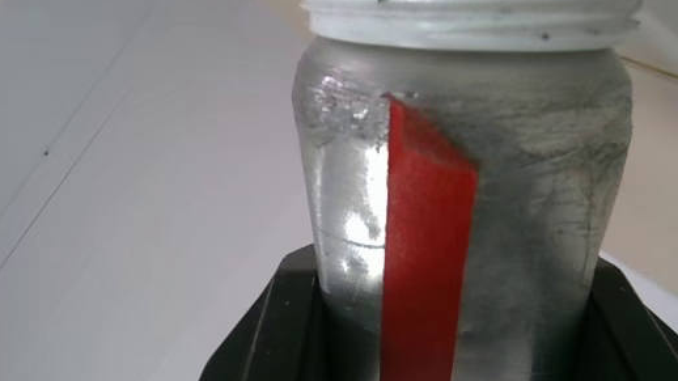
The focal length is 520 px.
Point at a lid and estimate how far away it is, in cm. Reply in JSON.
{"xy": [427, 7], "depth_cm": 5.4}
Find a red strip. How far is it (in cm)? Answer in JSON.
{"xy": [432, 183], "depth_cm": 5.8}
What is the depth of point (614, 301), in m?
0.074
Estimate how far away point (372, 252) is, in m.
0.065
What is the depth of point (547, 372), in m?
0.073
